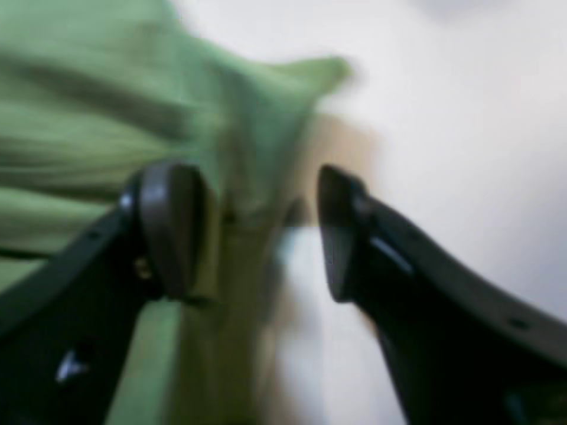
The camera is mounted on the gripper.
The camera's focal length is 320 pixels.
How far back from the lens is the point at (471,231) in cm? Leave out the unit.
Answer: 13.4
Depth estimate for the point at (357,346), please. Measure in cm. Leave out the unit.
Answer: 12.5
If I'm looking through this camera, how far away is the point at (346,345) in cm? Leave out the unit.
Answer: 12.4
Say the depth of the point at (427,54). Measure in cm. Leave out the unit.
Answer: 13.3
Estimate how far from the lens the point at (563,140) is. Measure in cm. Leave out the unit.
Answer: 14.1
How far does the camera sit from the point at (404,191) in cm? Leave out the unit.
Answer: 13.0
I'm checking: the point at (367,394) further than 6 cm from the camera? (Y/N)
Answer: Y
